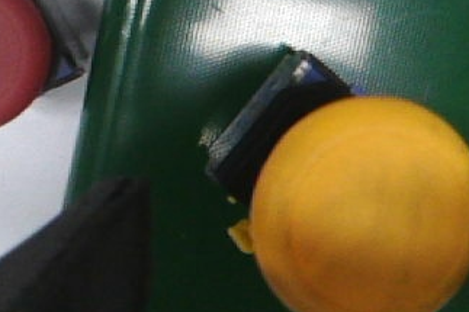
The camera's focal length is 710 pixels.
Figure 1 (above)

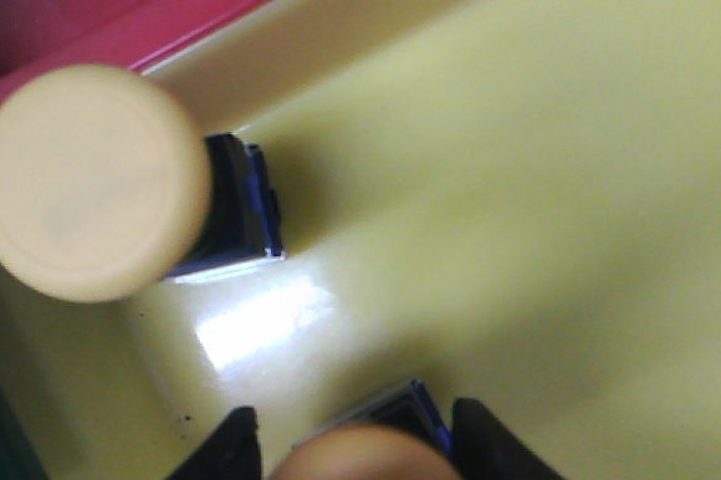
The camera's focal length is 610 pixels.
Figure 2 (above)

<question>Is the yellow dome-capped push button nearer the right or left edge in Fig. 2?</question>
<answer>Left</answer>
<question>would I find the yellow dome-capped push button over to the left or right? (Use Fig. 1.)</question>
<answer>Right</answer>
